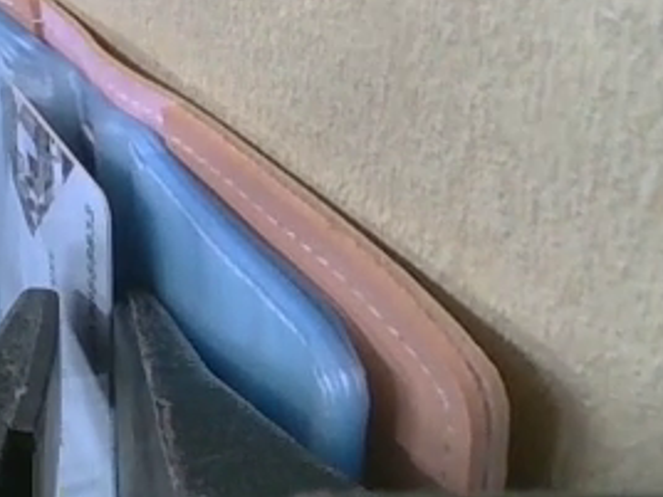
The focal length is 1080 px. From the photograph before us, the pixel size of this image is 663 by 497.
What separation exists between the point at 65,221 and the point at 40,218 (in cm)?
1.3

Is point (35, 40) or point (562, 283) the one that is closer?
point (562, 283)

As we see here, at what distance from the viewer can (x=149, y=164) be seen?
0.128m

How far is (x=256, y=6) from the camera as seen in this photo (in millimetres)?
110

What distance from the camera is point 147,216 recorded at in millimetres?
131

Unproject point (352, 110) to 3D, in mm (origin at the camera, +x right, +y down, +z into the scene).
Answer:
(1, -13, 101)

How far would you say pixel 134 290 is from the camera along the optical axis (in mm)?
138

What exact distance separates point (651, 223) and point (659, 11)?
1.4 cm

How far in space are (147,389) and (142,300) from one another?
0.097 ft

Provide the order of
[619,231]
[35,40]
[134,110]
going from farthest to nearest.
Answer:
1. [35,40]
2. [134,110]
3. [619,231]

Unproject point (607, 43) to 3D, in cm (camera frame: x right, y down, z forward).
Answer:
(1.8, -1.4, 7.6)

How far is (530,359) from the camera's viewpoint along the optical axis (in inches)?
3.61

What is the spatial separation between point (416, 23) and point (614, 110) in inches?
0.79

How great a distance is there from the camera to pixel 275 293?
107mm

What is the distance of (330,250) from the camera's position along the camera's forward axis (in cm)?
10.4

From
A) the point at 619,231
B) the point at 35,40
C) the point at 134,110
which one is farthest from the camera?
the point at 35,40

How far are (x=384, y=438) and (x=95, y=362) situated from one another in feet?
0.194

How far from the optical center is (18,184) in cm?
16.3

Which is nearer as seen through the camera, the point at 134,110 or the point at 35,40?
the point at 134,110

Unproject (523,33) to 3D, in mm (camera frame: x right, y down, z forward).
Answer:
(13, -16, 81)

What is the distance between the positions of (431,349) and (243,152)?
0.035 m

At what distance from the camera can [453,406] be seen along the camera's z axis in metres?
0.093
